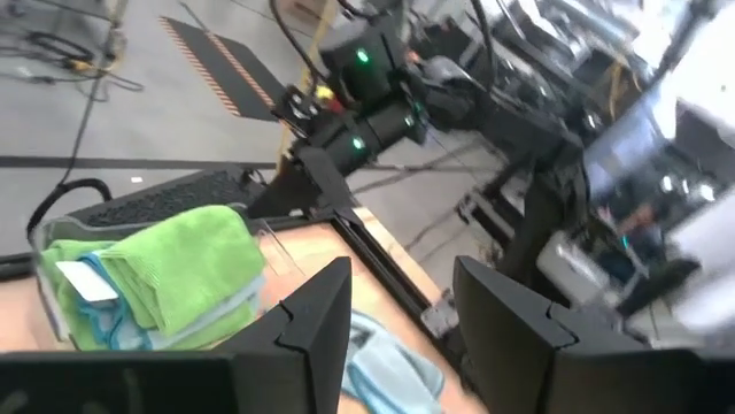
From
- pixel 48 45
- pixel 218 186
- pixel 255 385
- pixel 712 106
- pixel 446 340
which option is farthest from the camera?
pixel 712 106

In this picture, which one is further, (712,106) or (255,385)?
(712,106)

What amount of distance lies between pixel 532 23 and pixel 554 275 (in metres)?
4.125

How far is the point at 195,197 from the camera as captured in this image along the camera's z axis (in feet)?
3.424

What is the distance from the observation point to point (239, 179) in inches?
48.04

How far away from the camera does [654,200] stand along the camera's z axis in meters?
3.538

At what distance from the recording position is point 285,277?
0.620m

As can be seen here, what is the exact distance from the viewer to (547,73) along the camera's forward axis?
420.7 cm

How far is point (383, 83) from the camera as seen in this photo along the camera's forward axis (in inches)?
13.71

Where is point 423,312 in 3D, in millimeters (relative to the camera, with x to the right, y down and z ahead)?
(108, 208, 760)

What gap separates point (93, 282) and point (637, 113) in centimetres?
128.6

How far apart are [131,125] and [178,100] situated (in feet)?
1.685

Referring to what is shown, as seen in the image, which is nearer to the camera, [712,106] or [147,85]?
[147,85]

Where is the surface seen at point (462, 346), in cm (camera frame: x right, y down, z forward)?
(17.5, 26.0, 70.7)

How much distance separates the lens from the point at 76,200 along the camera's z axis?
129.7 cm

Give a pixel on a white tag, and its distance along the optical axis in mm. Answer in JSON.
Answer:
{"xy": [80, 280], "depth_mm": 335}

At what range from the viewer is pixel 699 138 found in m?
3.629

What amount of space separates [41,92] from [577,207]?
2.269 meters
